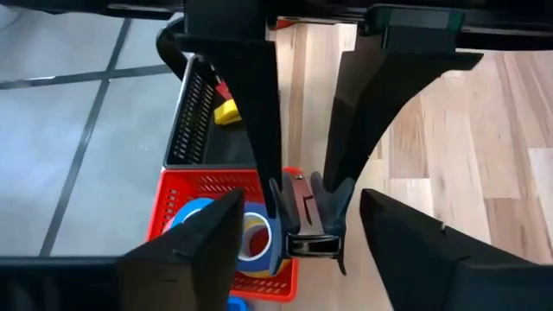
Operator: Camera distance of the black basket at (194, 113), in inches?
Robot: approx. 13.6 inches
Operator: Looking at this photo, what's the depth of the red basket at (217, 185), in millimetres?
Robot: approx. 312 millimetres
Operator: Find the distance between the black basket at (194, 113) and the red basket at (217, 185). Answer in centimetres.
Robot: approx. 9.8 centimetres
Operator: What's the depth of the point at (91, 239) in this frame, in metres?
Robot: approx. 1.386 metres
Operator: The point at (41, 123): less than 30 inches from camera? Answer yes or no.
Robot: no
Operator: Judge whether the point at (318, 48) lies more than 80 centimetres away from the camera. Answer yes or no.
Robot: no
